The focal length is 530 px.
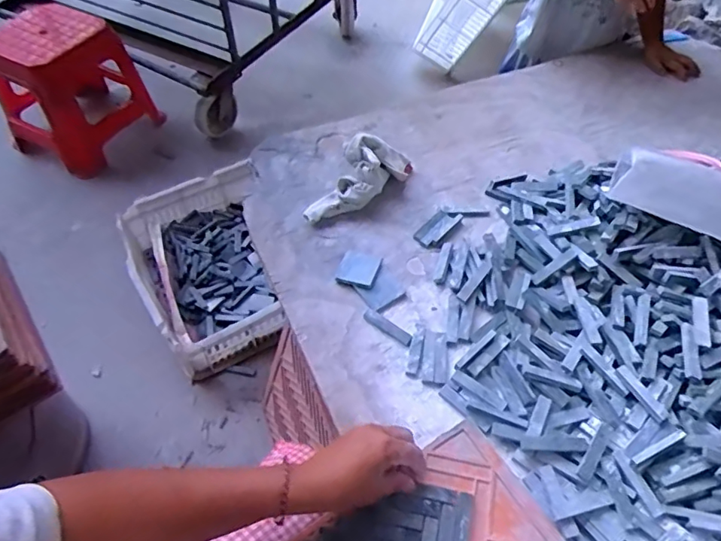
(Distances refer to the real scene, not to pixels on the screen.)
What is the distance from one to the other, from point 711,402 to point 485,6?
1286 millimetres

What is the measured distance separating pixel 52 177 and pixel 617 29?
1234mm

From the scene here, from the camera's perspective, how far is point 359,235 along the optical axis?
0.722 metres

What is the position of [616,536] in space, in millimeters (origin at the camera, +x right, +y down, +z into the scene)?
(242, 252, 500)

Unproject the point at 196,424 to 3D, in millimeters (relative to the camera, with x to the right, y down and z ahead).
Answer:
(-331, 310, 1061)

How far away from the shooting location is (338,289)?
2.236 ft

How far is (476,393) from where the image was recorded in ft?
1.965

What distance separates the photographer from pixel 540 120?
887 millimetres

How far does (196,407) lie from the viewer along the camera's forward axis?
106.9 cm

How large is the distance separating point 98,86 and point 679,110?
1.138 metres

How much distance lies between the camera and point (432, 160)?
830 mm

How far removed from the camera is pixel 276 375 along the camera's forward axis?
96.9cm

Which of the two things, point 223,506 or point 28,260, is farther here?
point 28,260

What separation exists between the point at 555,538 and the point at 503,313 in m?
0.259

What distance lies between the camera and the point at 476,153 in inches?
33.14

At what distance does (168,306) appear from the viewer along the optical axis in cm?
108.4

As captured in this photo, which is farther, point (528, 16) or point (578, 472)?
point (528, 16)

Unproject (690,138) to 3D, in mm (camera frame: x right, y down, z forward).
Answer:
(550, -221, 880)

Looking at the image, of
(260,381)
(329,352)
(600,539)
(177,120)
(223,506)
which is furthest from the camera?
(177,120)

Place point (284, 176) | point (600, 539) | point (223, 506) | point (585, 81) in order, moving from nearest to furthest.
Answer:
point (223, 506), point (600, 539), point (284, 176), point (585, 81)

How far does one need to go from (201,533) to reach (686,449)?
47.4cm

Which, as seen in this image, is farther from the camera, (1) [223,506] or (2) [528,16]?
(2) [528,16]

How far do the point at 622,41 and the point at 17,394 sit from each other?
117.6cm
